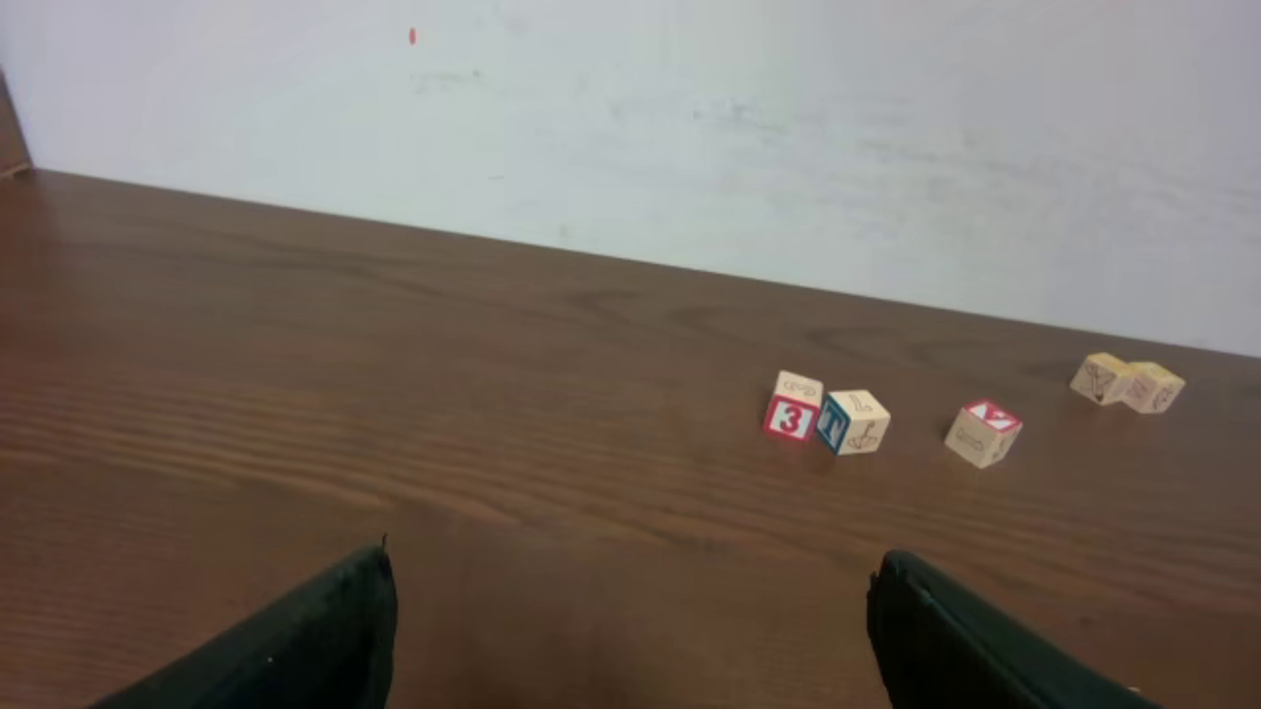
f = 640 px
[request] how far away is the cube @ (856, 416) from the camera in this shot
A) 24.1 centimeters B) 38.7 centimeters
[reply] B
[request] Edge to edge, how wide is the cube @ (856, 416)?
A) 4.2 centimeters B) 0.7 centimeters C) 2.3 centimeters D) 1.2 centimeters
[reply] A
